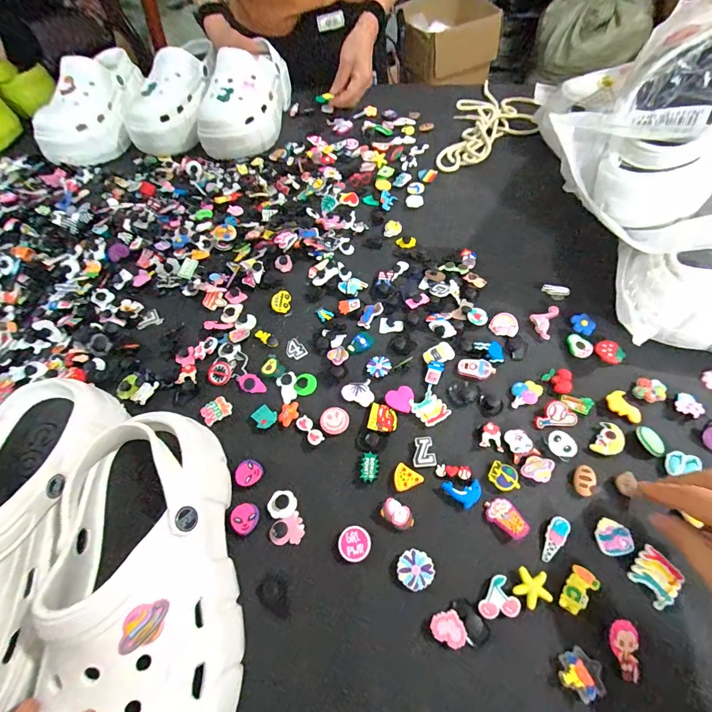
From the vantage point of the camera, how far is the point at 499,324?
1.295 ft

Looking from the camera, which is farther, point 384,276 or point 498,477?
point 384,276

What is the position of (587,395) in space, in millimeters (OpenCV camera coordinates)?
(222, 38, 353)

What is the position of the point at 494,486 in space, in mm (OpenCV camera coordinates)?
(115, 108, 307)

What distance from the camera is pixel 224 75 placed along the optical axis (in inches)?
23.09

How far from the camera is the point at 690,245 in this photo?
0.326 metres

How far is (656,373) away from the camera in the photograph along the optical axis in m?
0.355

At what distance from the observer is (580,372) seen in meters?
0.363

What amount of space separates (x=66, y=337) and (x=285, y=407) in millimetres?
282

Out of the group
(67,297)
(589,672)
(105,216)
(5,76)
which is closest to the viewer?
(589,672)

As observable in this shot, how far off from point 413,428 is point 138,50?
5.200 ft

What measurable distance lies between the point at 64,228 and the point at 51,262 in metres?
0.070

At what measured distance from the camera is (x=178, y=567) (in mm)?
231

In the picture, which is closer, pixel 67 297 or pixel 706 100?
pixel 706 100

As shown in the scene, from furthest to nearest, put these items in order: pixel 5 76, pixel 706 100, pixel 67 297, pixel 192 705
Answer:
pixel 5 76 > pixel 67 297 > pixel 706 100 > pixel 192 705

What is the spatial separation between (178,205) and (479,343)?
1.534 ft

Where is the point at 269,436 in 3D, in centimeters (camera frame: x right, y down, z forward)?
(-8.2, 7.6, 34.8)

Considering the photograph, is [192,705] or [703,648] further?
[703,648]

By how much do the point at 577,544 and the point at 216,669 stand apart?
264 mm

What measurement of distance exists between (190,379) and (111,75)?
60.2 centimetres

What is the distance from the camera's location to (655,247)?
33.6 centimetres

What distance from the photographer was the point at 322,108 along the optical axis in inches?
26.96

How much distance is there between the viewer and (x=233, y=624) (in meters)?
0.246
